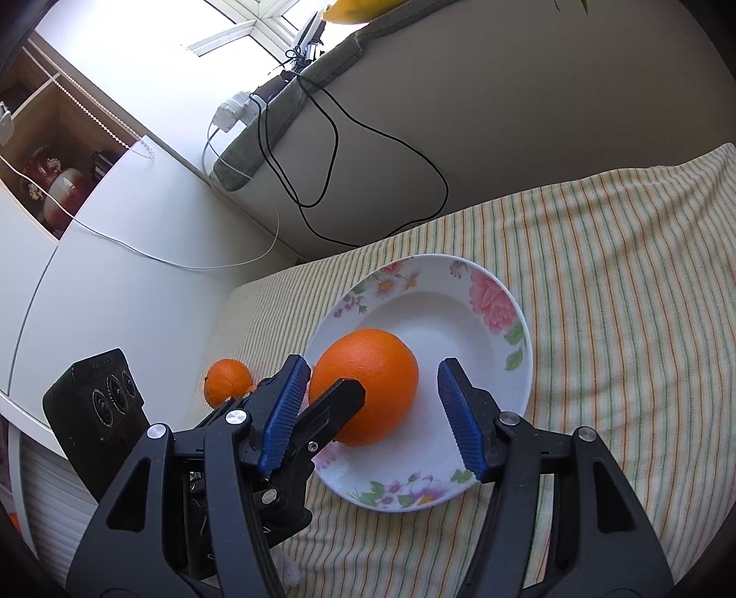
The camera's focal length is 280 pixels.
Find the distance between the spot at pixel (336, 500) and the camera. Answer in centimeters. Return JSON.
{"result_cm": 17.3}
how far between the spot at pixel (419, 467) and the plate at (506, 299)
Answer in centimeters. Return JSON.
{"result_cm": 11.0}
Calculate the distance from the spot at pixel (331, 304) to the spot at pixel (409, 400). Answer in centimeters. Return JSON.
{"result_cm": 16.6}
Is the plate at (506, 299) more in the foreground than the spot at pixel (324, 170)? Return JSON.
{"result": true}
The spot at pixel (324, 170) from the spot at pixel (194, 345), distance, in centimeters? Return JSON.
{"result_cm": 41.7}
